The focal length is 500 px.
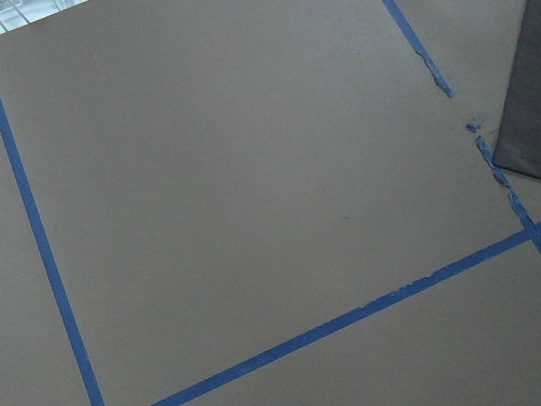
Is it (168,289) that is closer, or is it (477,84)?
(168,289)

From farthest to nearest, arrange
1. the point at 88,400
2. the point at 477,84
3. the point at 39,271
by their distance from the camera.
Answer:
1. the point at 477,84
2. the point at 39,271
3. the point at 88,400

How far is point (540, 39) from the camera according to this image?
50.7cm

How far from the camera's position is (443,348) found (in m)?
0.425

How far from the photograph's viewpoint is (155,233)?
44.9 centimetres

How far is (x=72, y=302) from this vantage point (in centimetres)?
43.2

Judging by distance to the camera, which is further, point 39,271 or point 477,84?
point 477,84

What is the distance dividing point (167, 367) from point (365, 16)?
1.273 feet

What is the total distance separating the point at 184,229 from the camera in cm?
45.1

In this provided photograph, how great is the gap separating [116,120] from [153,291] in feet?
0.559

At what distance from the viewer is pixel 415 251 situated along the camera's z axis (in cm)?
44.7

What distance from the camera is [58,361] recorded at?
1.372ft

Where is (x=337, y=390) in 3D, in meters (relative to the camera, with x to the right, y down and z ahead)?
(0.055, 0.155, 0.415)

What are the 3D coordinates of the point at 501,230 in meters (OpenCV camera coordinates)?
(0.205, 0.024, 0.453)

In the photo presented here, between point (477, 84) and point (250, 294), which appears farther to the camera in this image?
point (477, 84)

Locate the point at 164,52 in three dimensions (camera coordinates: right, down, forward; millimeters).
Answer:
(-107, -152, 500)

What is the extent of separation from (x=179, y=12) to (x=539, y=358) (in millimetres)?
464

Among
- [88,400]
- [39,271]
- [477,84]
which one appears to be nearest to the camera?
[88,400]

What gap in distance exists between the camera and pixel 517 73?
49.7 cm

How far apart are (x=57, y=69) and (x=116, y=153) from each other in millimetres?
113

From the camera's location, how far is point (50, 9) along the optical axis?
58.9 centimetres

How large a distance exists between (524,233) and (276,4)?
1.065 ft

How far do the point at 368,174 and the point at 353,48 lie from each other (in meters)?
0.133
